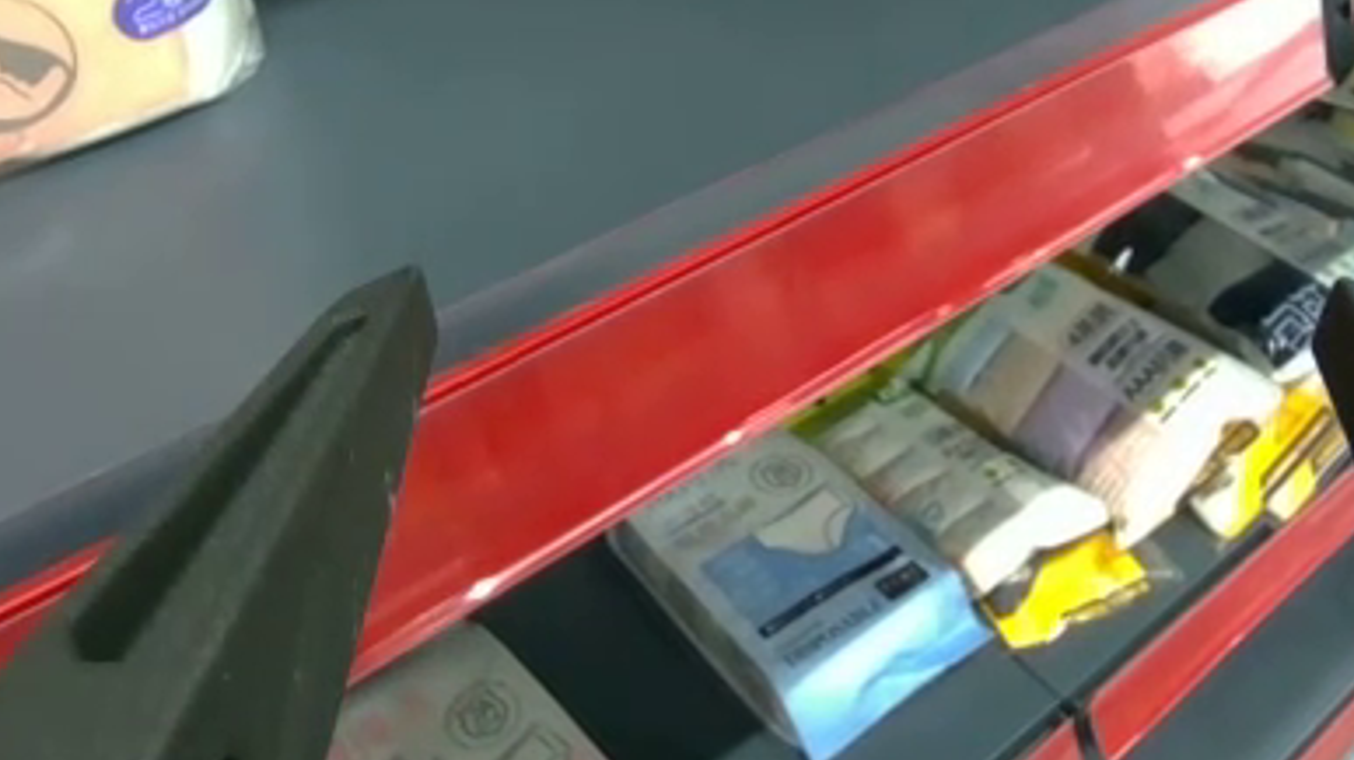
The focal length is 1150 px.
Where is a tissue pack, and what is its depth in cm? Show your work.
Position in the image: (802, 586)
Edge pixels: (712, 658), (886, 511)
Size in the image = √((886 − 712)² + (658 − 511)²) = 228 px
Real size ≈ 12.7 cm
Depth = focal length × real size ÷ size in the image = 1150 × 12.7 ÷ 228 = 64.1 cm
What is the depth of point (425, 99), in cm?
26.2
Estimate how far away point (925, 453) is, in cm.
69.8
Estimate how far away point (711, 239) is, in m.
0.227
